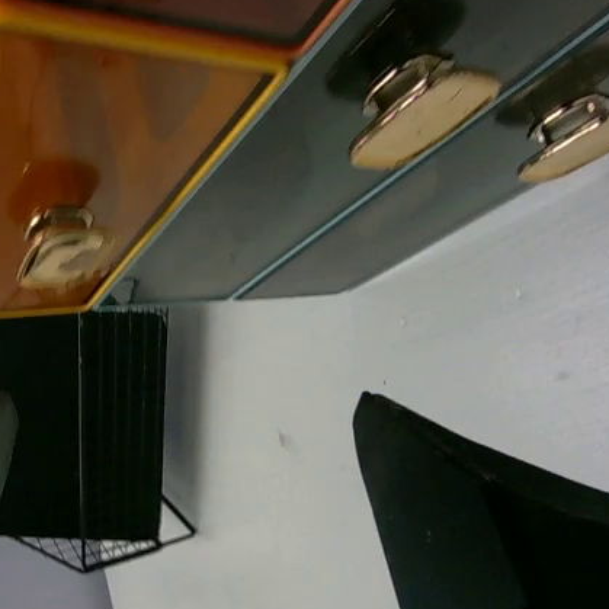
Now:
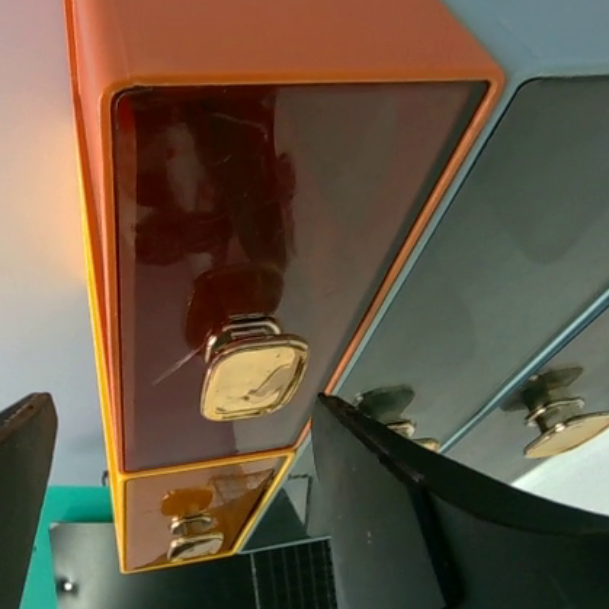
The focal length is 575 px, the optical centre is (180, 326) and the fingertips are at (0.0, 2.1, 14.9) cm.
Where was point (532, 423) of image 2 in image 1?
[537, 134]
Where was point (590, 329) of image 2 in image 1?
out of view
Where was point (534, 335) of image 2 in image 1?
out of view
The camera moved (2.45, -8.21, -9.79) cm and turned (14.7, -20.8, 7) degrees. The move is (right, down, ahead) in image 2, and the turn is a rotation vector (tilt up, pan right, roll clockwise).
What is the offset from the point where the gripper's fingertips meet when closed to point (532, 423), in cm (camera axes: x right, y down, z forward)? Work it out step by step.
Match in image 1: (537, 134)
Lens distortion: small
With the camera's turn undone = (537, 134) rotated by (-14.7, 20.8, -7) degrees = (852, 182)
Parallax in x = 852 - 532 = 320 px
Pixels from centre = 852 - 180 = 672 px
Depth = (focal length * move right - pixels from centre * move ahead) / parallax = (575 * 2.45 - 672 * (-9.79)) / 320 = (1408.75 - (-6578.88)) / 320 = 7987.63 / 320 = 25.0 cm
Right of the camera ~ 15.5 cm
Down from the camera ~ 4.3 cm
From the fingertips = (right, down, depth) - fingertips = (15.5, 4.3, 25.0) - (0.0, 2.1, 14.9) = (15.5, 2.2, 10.1) cm
Would closing now pinch that exact spot? no
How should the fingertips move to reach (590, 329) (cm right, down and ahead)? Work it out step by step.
Match in image 1: out of view, so can't triangulate
Depth ~ 19.1 cm
Right of the camera ~ 13.8 cm
Down from the camera ~ 0.1 cm
From the fingertips = (right, down, depth) - fingertips = (13.8, 0.1, 19.1) - (0.0, 2.1, 14.9) = (13.8, -2.0, 4.2) cm
Would closing now pinch that exact spot? no
